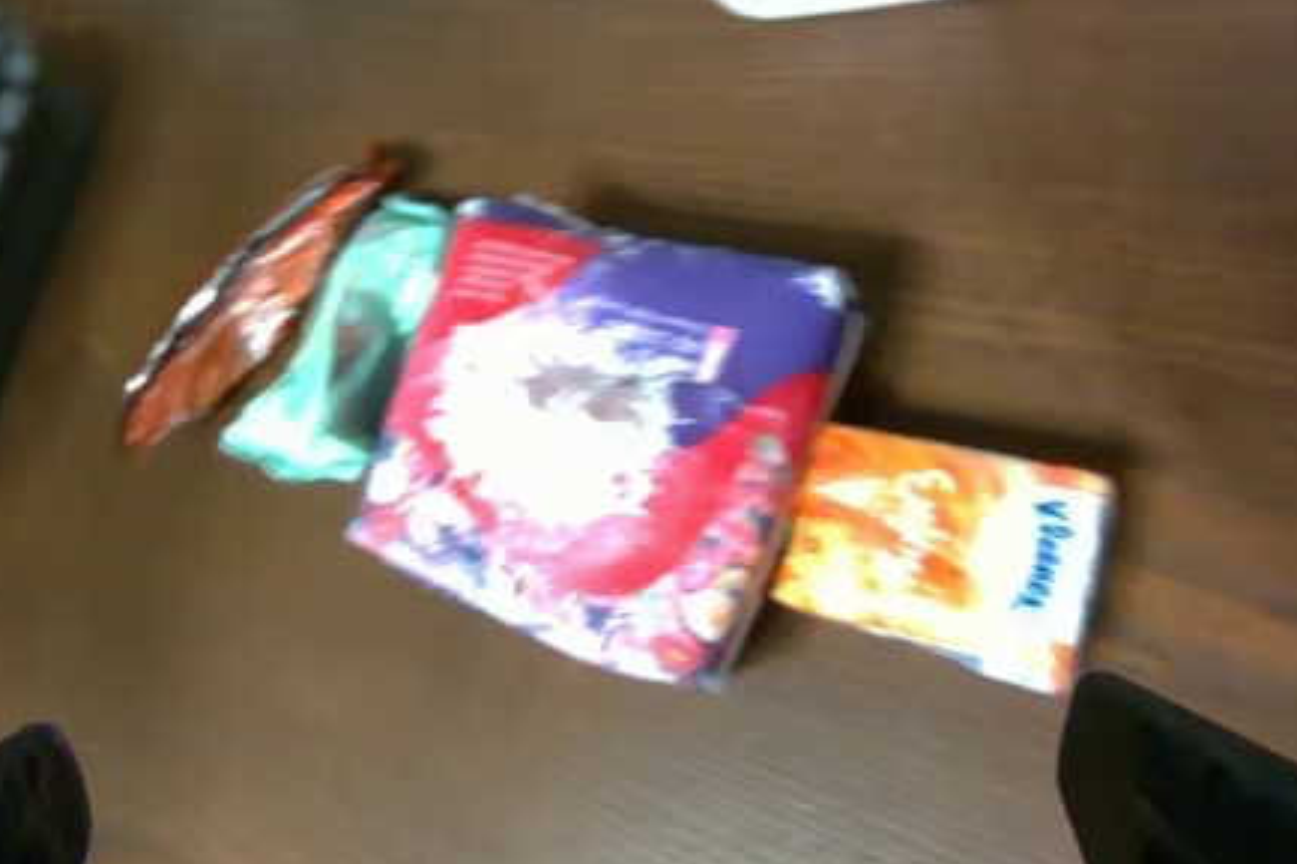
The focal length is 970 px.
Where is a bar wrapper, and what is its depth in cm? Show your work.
Position in the image: (948, 536)
Endpoints: (798, 515), (1091, 588)
Size in pixels = sqrt((1091 - 798)^2 + (588 - 515)^2) = 302 px
True size: about 7.0 cm
Depth = focal length * true size / size in pixels = 970 * 7.0 / 302 = 22.5 cm
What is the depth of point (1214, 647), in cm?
23.2
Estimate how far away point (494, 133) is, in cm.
39.5
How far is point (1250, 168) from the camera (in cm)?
25.3
